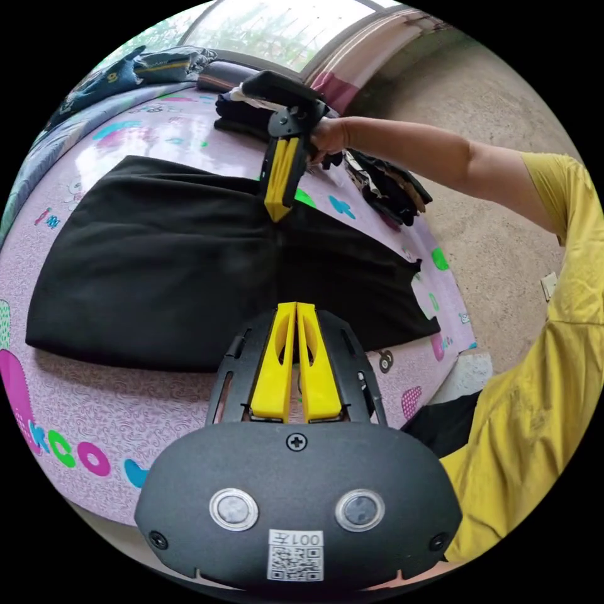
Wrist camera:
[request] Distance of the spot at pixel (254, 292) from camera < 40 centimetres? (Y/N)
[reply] Y.
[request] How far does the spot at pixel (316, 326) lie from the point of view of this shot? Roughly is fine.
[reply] Somewhere near 10 centimetres.
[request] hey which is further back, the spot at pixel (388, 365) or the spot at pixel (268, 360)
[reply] The spot at pixel (388, 365) is deeper.
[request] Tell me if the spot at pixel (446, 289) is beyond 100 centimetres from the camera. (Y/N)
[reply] N.
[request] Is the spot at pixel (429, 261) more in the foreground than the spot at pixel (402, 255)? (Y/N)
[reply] N.
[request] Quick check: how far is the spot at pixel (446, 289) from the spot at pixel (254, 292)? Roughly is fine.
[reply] Roughly 80 centimetres.
